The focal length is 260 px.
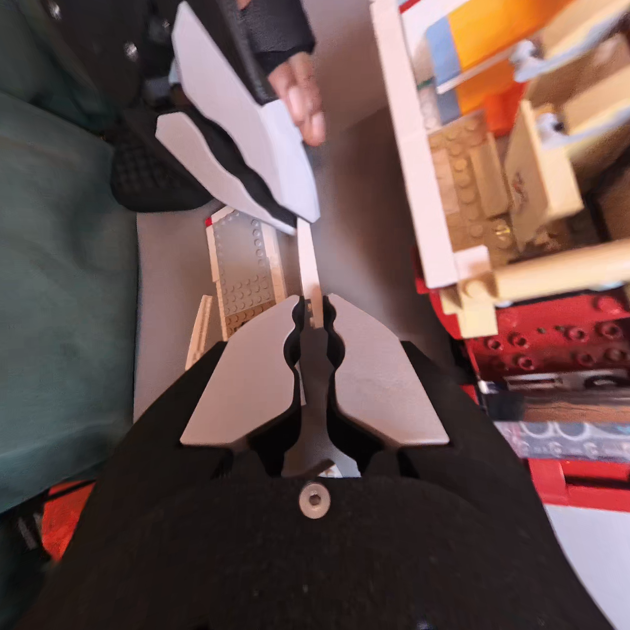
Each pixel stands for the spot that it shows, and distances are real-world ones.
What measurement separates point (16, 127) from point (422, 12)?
345 millimetres

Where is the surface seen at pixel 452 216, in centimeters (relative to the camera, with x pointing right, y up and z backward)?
(6.2, 4.5, -12.0)

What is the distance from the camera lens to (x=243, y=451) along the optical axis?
62 millimetres

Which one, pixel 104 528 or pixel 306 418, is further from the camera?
pixel 306 418

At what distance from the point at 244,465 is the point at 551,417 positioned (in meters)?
0.08

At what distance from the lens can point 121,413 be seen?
26.2cm

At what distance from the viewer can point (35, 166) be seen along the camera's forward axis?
9.44 inches

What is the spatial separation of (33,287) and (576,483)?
36.2cm

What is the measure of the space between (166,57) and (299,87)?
0.06 m

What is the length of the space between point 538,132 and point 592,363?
75 mm

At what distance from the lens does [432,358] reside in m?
0.14

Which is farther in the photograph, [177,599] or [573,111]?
[573,111]

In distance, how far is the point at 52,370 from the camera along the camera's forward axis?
221mm

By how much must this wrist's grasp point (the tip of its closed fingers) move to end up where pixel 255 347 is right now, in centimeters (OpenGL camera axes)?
(-2.0, -2.0, 5.2)

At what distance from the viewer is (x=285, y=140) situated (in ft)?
0.39

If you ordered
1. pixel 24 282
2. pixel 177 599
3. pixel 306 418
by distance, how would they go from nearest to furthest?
pixel 177 599 → pixel 306 418 → pixel 24 282

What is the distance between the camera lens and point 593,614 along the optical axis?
40 millimetres

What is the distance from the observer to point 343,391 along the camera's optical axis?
76 mm

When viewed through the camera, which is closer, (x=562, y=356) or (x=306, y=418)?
(x=562, y=356)

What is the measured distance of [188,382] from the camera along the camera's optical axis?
79mm

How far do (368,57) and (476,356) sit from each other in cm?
19.2

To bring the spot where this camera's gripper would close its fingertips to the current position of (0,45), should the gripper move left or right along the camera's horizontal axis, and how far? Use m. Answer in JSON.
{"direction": "left", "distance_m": 0.271}

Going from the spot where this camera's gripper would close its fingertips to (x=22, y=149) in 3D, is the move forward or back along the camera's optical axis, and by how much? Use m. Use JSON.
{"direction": "forward", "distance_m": 0.091}

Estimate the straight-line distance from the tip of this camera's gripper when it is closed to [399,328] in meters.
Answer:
0.05

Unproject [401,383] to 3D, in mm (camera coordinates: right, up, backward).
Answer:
(26, -20, -79)

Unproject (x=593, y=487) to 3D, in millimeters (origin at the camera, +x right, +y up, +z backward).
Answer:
(85, -53, -81)

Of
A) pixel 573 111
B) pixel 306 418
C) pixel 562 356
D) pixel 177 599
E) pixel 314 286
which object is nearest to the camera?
pixel 177 599
